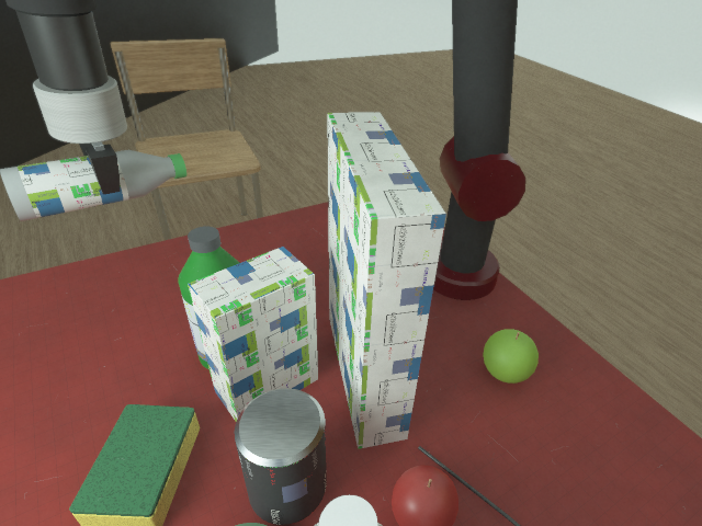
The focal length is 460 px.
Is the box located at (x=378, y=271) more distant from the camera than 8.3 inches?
yes
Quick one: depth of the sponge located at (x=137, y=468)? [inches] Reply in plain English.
The sponge located at (x=137, y=468) sits about 17.3 inches away.
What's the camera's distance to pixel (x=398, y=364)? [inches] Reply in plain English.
Its depth is about 16.4 inches.
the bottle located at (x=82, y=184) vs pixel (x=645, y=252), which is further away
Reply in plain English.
My answer is pixel (x=645, y=252).
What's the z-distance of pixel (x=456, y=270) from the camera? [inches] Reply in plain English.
Pixel (x=456, y=270) sits about 26.5 inches away.
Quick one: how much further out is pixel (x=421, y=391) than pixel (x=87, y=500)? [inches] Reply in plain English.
By about 5.1 inches.
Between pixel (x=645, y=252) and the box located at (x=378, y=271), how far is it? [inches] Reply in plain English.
Around 98.3 inches.
